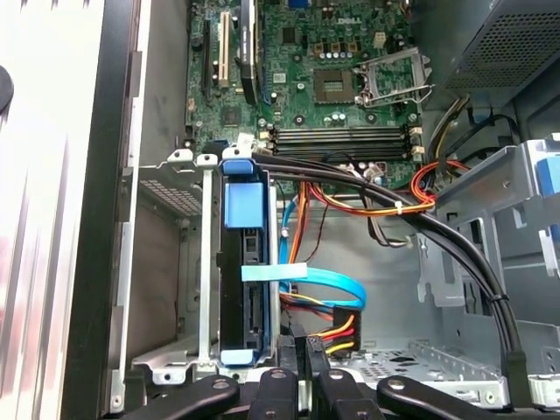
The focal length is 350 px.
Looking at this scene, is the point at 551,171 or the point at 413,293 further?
the point at 413,293

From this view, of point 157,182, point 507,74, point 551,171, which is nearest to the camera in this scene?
point 551,171

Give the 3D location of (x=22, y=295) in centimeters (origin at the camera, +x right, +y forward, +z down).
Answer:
(-26.3, 34.8, 8.3)

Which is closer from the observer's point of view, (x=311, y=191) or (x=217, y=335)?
(x=217, y=335)

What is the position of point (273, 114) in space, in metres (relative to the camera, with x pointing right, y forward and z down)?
(-0.007, 0.365, -0.105)

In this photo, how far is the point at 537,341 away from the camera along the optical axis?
7.66 inches

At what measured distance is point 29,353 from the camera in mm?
335

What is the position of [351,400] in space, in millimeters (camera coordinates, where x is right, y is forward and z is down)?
(20, 97, 52)

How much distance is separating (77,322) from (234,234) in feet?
0.297

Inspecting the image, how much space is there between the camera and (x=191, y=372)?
0.182 metres

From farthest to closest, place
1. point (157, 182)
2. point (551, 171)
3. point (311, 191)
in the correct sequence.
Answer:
point (311, 191) > point (157, 182) > point (551, 171)

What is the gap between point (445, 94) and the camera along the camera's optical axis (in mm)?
343

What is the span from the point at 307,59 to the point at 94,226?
0.295 m

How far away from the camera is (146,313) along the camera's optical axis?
0.252 metres

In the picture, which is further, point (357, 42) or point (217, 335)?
point (357, 42)

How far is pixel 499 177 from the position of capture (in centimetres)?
22.8

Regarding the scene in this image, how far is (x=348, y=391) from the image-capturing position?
0.102 m

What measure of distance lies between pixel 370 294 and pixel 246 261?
0.187 metres

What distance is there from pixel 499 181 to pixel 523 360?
114mm

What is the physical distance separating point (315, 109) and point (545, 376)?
0.289 meters

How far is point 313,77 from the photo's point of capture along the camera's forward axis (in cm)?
37.3

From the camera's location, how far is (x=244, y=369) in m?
0.180

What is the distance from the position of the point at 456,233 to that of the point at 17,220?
1.381ft
